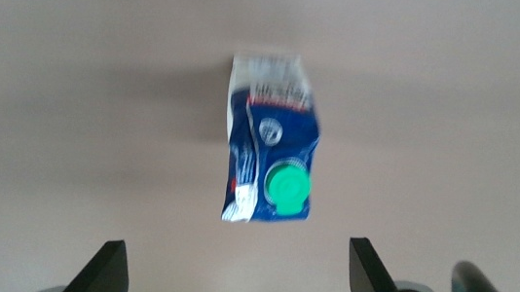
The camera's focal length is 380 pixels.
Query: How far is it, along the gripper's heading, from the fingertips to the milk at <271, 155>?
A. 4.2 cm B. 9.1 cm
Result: B
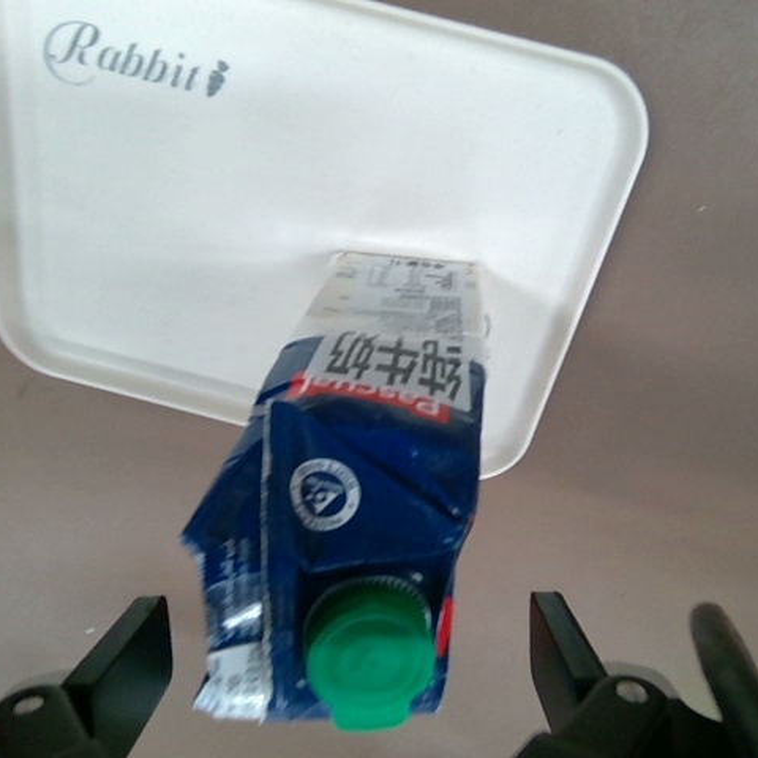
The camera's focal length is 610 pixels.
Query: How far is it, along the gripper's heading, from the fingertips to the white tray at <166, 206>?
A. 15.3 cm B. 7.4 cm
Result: A
